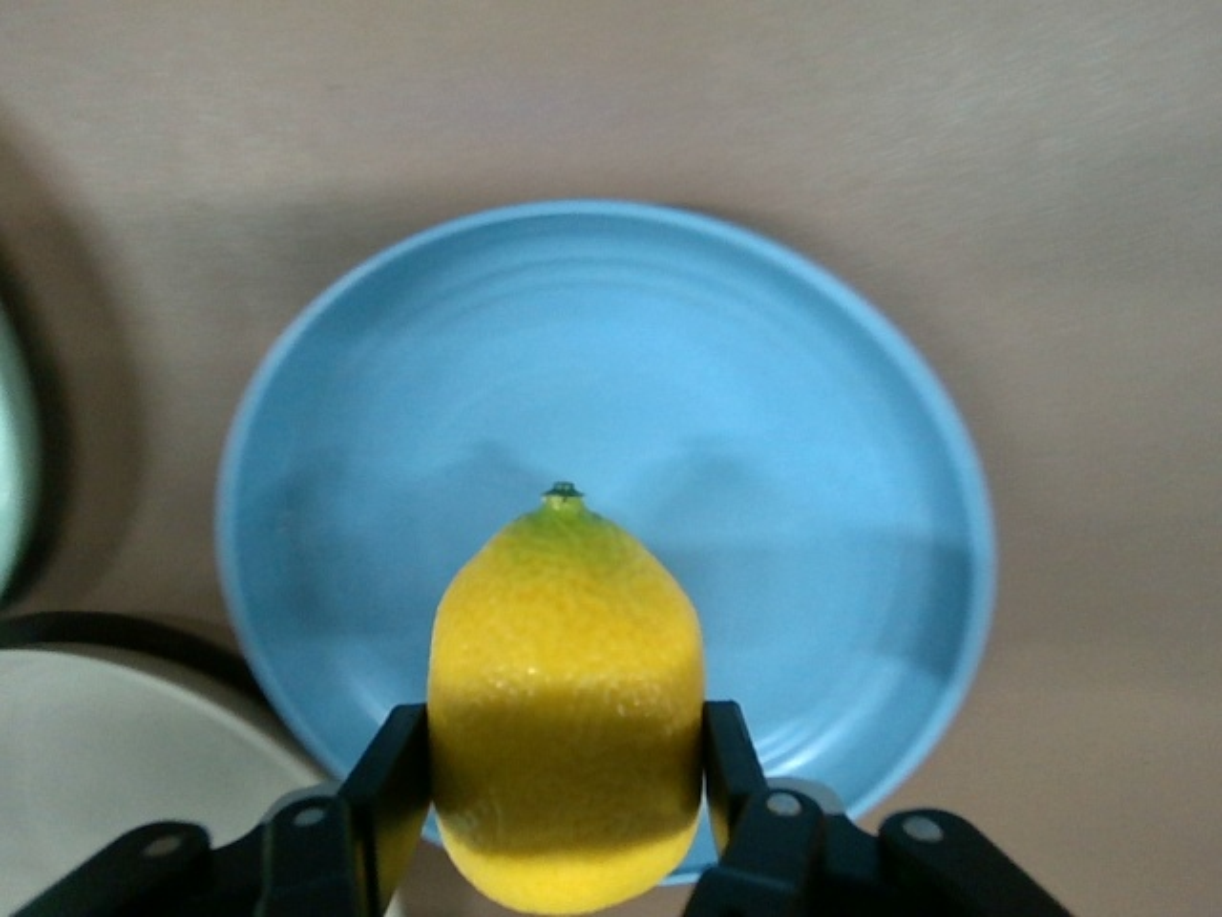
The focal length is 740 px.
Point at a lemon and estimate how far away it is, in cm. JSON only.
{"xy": [566, 663], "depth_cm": 13.6}
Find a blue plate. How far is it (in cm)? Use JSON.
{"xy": [646, 354], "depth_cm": 18.0}
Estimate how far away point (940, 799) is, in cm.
22.9
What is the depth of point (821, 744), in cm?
20.7
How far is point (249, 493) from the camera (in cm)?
19.0
